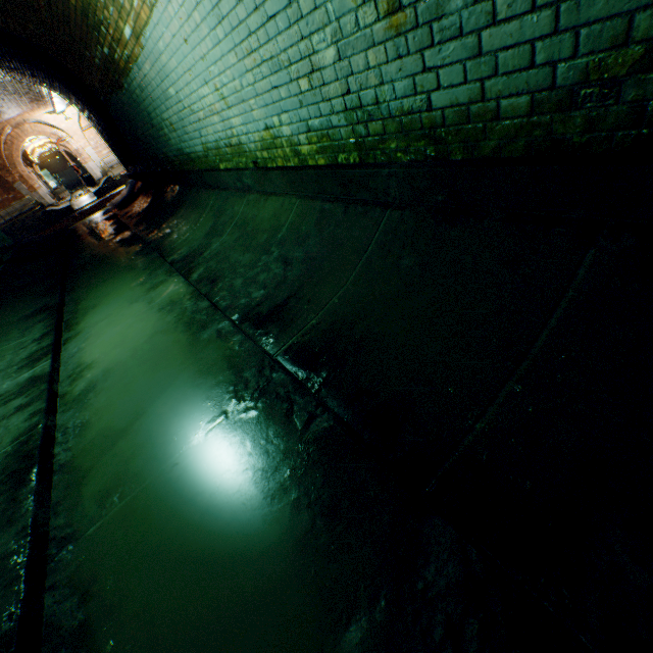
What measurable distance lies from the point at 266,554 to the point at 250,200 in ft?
12.3

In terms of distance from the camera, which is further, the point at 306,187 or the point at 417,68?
the point at 306,187

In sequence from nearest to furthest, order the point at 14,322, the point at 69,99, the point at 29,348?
the point at 29,348 → the point at 14,322 → the point at 69,99

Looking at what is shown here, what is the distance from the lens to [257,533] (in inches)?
58.7

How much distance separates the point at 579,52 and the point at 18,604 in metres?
3.37

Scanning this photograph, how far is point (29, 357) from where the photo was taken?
381 cm

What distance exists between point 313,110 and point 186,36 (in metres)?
1.90

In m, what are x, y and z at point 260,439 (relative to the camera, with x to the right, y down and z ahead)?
(-0.38, 0.65, 1.87)

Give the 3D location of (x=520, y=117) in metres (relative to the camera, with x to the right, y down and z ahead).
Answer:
(0.91, -0.97, 1.52)

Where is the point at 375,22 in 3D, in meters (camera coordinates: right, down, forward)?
(0.26, -1.62, 1.75)

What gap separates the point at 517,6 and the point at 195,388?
271 cm

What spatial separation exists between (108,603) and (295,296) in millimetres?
1994

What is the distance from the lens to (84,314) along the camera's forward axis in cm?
464

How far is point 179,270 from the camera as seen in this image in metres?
4.13

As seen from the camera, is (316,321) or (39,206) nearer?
(316,321)

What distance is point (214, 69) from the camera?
3266mm

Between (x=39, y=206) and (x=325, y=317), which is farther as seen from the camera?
(x=39, y=206)

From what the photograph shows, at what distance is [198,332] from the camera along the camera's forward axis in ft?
10.0

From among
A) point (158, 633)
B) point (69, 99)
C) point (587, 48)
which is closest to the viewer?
point (587, 48)

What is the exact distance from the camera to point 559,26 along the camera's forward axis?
1229 millimetres

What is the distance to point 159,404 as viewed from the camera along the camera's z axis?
2465 mm

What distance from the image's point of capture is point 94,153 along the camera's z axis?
23.4 meters

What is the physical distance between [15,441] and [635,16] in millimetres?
4258
